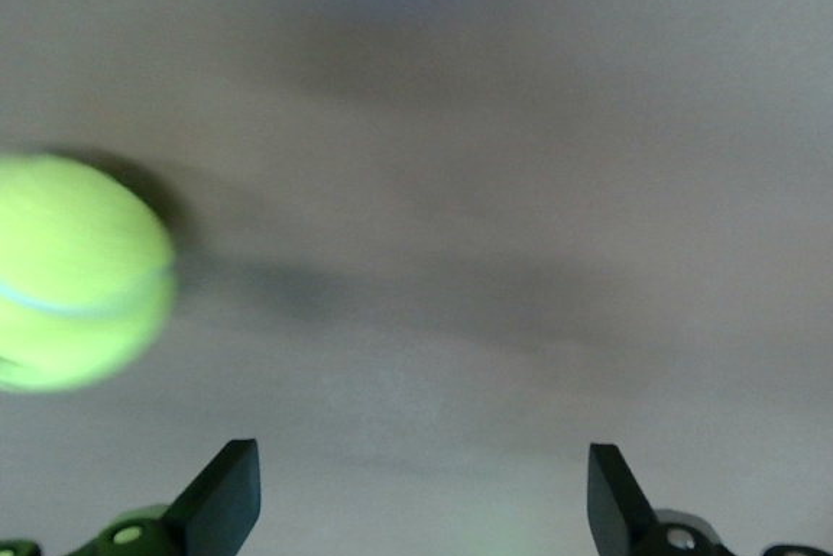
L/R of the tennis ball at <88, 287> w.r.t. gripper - left
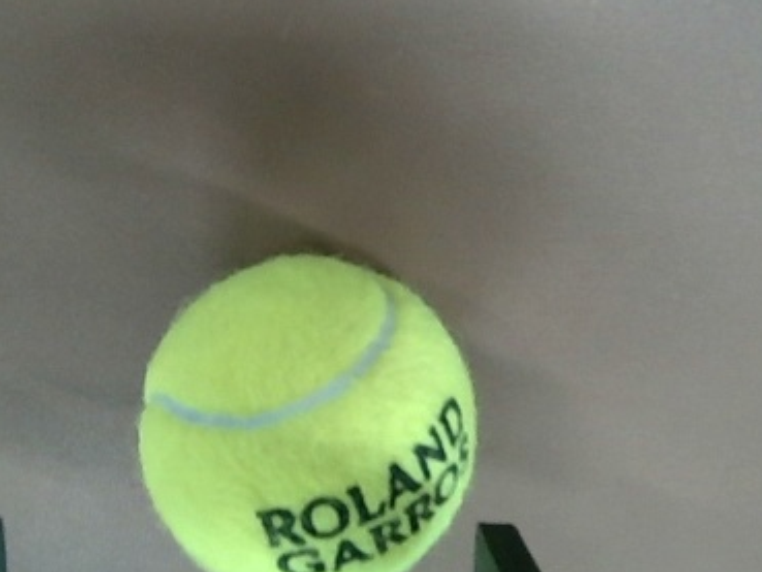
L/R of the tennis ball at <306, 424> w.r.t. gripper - right
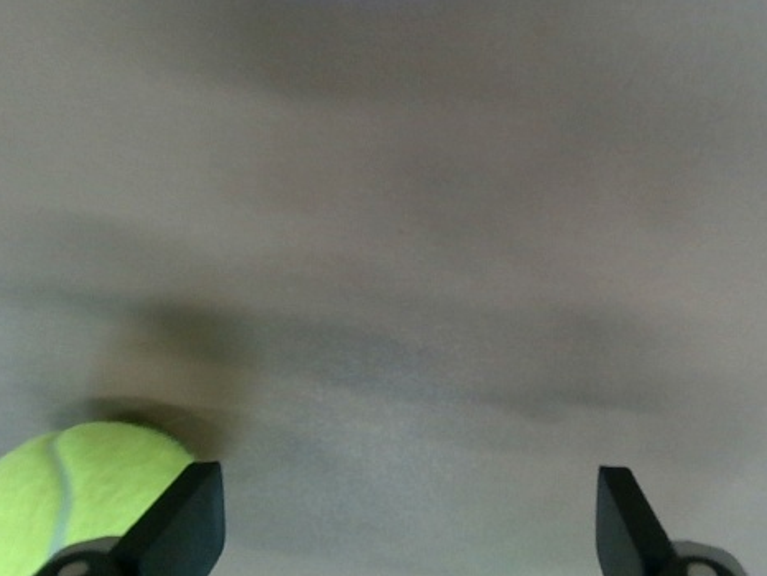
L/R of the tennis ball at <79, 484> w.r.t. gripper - left
